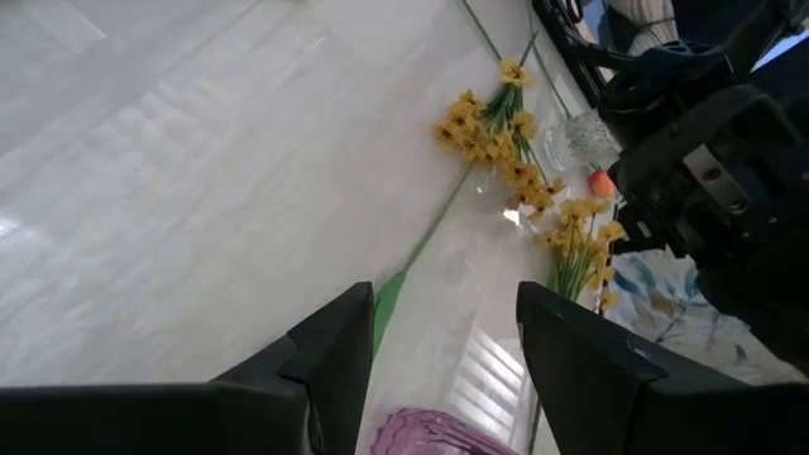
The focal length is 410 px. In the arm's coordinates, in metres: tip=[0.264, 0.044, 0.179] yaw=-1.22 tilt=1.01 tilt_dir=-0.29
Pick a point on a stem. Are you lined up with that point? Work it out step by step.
Stem: at (445, 209)
Going straight down, the gripper lands at: (207, 355)
Gap right in the picture ≈ 0.192 m
Gap up in the picture ≈ 0.151 m
Picture right, in the arm's axes = (cos(yaw), sin(yaw)) = (cos(-1.22), sin(-1.22)) = (0.344, -0.939)
Picture up, in the arm's axes = (-sin(yaw), cos(yaw)) = (0.939, 0.344)
Move = gap right × picture right + gap up × picture up = 0.192 × (0.344, -0.939) + 0.151 × (0.939, 0.344) = (0.208, -0.128) m
New position = tip + move = (0.264, 0.044) + (0.208, -0.128) = (0.472, -0.084) m
Length of the move = √(0.208² + (-0.128)²) = 0.244 m
Lined up (within 0.02 m)? 0.244 ≥ 0.02, so no
